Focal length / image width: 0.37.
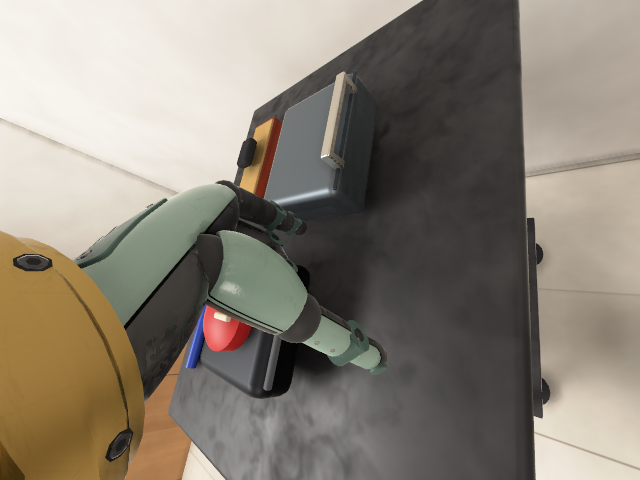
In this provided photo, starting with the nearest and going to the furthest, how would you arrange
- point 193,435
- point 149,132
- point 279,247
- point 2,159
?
point 279,247 < point 193,435 < point 149,132 < point 2,159

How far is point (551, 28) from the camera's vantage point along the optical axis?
1.843 ft

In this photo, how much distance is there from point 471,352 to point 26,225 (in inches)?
82.86

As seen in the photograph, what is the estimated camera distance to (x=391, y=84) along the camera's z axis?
322 millimetres

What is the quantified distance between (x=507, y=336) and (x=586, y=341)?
964 millimetres

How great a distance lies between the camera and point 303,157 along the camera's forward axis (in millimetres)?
268

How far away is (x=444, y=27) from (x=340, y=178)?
232 millimetres

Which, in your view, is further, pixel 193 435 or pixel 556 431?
pixel 556 431

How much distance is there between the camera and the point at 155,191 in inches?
73.84

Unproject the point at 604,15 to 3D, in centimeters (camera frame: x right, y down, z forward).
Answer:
(57.8, -45.6, 52.5)

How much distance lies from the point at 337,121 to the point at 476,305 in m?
0.185

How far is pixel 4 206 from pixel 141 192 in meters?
0.629

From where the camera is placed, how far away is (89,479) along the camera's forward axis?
0.032 meters

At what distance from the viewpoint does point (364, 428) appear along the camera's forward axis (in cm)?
21.7

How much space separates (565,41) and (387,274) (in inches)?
29.95

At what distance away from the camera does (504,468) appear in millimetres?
157

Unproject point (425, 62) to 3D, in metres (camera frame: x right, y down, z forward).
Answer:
(0.121, -0.204, 0.297)

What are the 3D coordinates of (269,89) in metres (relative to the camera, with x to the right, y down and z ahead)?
(-0.168, -0.501, 0.861)

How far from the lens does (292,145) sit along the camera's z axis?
0.289 metres

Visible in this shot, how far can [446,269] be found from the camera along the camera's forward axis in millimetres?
213

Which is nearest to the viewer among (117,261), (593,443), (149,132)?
(117,261)

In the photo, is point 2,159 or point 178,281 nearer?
point 178,281
